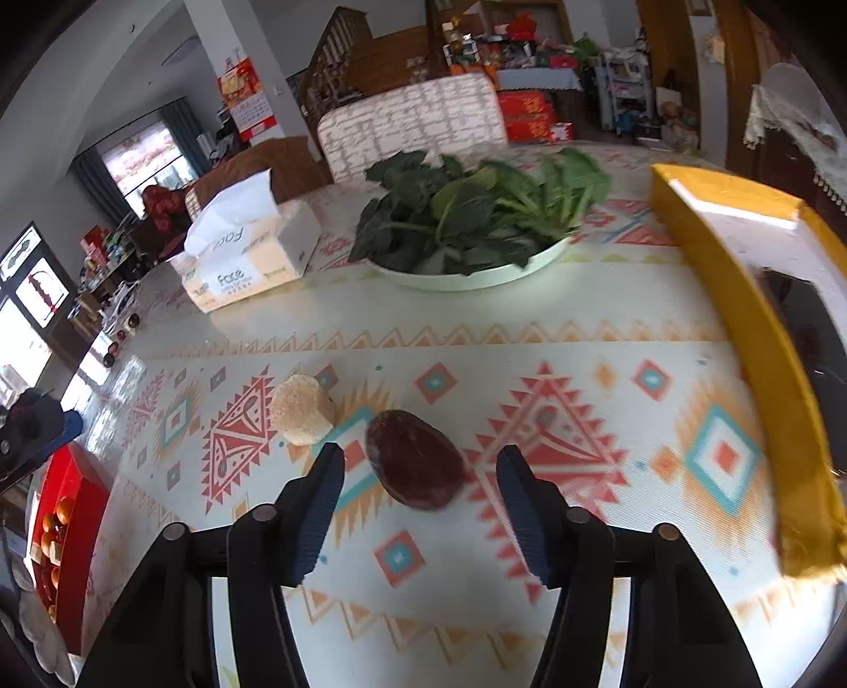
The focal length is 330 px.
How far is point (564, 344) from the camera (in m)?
0.160
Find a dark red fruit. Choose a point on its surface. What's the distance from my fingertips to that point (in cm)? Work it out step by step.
Where the fingertips would meet: pixel (421, 454), depth ≈ 12.9 cm
Dark red fruit: pixel (414, 459), depth ≈ 11.8 cm
Ahead = object depth − fingertip depth = 11.8 − 12.9 = -1.1 cm
Right of the fingertips ≈ -0.2 cm
Down from the fingertips ≈ -0.1 cm
Distance = √(ahead² + right² + down²) = √((-1.1)² + (-0.2)² + (-0.1)²) = 1.1 cm
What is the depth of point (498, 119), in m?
0.535
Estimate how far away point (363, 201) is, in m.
0.369
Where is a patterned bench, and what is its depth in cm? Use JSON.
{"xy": [583, 328], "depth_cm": 16.2}
